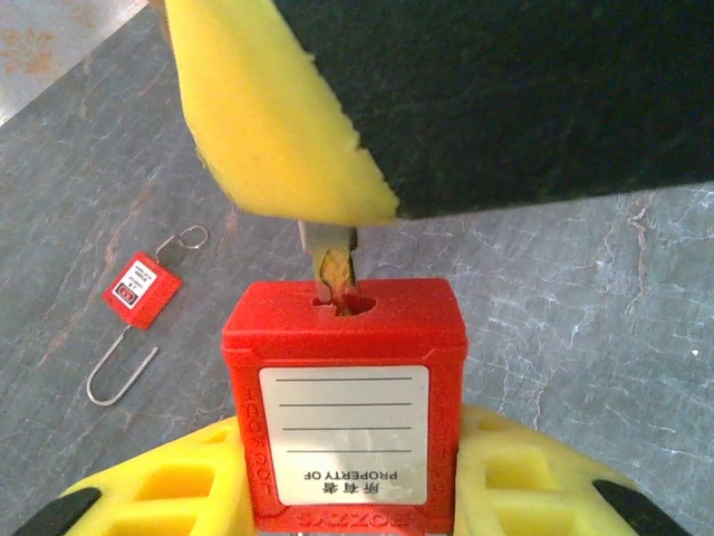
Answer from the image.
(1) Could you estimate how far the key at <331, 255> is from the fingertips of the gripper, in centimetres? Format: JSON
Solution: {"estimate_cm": 4.4}
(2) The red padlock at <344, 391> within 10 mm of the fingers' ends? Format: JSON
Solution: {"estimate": false}
